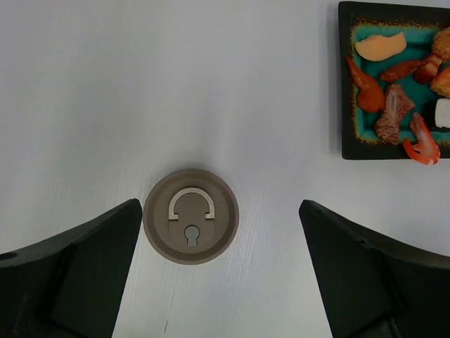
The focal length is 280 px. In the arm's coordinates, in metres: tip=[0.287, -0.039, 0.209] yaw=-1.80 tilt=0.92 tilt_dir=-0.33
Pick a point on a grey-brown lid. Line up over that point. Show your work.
Grey-brown lid: at (191, 210)
Spot straight below the gripper: (203, 194)
Error right in the image: about -0.014 m
Error up in the image: about -0.021 m
Image right, in the arm's axes = (cos(yaw), sin(yaw)) = (cos(-1.80), sin(-1.80)) = (-0.227, -0.974)
Image up, in the arm's axes = (-sin(yaw), cos(yaw)) = (0.974, -0.227)
Move = error right * image right + error up * image up = -0.014 * (-0.227, -0.974) + (-0.021) * (0.974, -0.227) = (-0.017, 0.018) m
Target = tip + move = (0.287, -0.039) + (-0.017, 0.018) = (0.270, -0.021) m
Distance to move = sqrt((-0.017)^2 + 0.018^2) = 0.025 m
Already lined up (within 0.02 m)? 0.025 >= 0.02, so no
